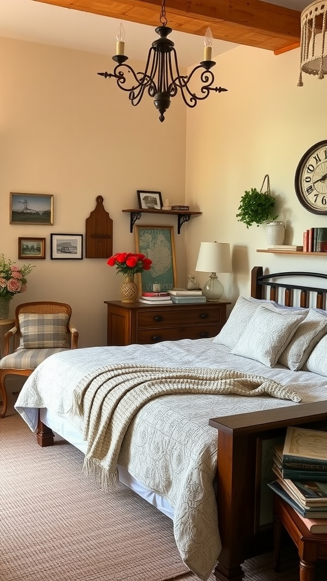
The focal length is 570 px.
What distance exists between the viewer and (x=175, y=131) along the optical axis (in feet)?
18.0

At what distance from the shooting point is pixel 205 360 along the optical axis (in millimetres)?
3545

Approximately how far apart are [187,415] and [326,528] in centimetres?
71

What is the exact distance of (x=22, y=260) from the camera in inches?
190

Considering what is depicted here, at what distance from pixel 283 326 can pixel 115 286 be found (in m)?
2.17

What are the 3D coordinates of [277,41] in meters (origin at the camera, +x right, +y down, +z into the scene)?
(0.82, -1.80, 4.08)

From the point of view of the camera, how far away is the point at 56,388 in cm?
328

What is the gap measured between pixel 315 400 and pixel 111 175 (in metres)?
3.13

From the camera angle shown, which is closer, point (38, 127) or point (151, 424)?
point (151, 424)

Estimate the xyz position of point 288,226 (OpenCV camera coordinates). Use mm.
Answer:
(944, -486, 4277)

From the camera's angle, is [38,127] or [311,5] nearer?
[311,5]

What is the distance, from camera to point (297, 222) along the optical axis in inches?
165

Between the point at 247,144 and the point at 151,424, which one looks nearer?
the point at 151,424

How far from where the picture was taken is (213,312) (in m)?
4.96

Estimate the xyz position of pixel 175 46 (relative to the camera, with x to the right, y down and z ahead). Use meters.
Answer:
(0.10, -2.06, 4.77)

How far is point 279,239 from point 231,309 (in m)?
1.05

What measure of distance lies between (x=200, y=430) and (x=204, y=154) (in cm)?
356

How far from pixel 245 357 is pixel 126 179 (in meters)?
2.33

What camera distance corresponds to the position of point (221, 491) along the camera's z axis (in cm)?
213

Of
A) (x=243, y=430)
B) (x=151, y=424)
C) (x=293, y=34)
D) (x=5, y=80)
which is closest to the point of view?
(x=243, y=430)

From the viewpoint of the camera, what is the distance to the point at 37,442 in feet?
12.5

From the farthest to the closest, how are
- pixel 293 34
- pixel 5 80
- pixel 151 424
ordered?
pixel 5 80 → pixel 293 34 → pixel 151 424

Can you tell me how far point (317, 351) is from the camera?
10.8ft
